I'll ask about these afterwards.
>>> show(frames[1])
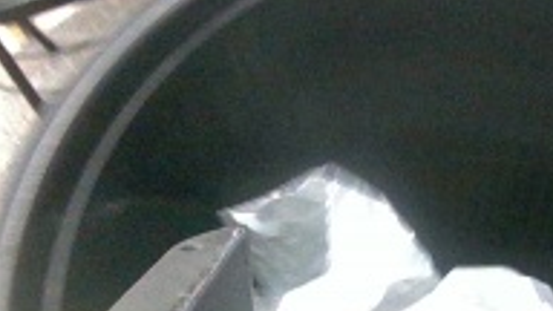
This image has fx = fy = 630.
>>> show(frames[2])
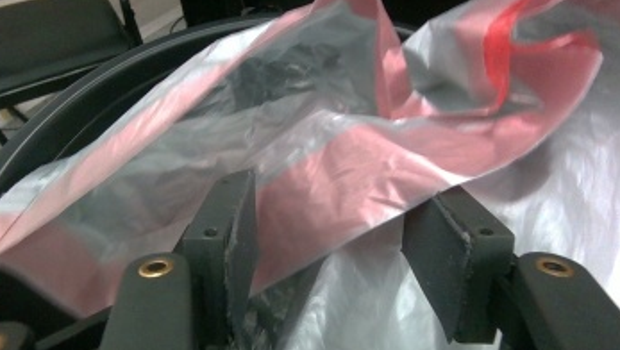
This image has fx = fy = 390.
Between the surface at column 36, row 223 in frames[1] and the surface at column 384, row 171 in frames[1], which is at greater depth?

The surface at column 384, row 171 in frames[1]

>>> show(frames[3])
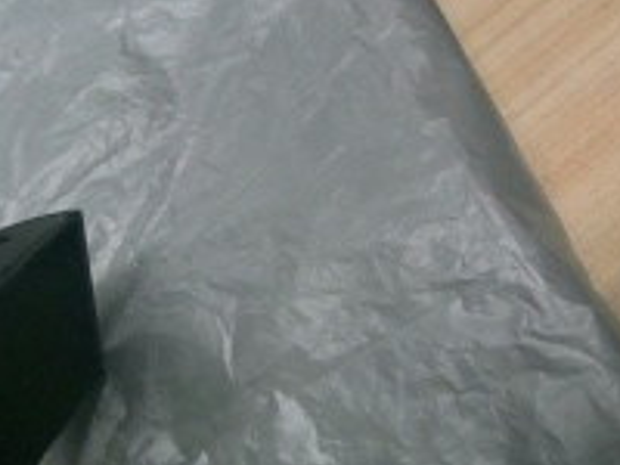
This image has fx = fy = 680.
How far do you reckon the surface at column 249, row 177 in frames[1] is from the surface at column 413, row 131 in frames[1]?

~2.7 in

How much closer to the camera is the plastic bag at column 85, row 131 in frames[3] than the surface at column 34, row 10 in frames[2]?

37.8 in

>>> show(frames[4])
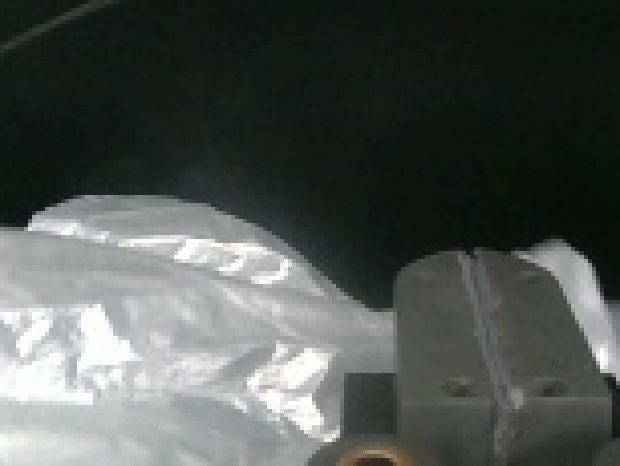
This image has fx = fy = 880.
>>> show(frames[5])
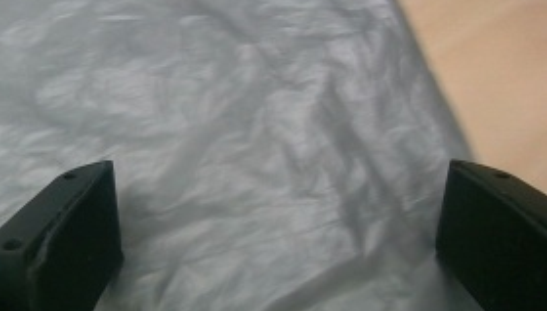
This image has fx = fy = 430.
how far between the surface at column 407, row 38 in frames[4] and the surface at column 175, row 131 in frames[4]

~2.2 in

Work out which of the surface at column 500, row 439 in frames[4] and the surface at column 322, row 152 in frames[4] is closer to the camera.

The surface at column 500, row 439 in frames[4]

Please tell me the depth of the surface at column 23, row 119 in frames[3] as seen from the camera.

~4.8 in

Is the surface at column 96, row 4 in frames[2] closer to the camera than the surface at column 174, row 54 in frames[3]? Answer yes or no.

No

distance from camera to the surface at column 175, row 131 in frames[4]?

~7.7 in

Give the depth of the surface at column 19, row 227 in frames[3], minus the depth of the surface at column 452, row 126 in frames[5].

-1.7 in

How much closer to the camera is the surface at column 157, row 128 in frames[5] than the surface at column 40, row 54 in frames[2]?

33.5 in

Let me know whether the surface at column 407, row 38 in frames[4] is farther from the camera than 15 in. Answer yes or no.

No

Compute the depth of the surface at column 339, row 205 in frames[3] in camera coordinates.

~4.4 in

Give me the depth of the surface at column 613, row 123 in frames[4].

~7.8 in

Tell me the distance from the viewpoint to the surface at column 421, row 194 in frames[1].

~10.3 in

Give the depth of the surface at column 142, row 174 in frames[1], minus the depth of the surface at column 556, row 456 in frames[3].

3.8 in

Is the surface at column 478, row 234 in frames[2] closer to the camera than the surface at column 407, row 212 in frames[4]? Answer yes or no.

Yes

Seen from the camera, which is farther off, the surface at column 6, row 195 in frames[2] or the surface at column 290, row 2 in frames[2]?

The surface at column 290, row 2 in frames[2]

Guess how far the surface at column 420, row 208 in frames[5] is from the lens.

~4.3 in

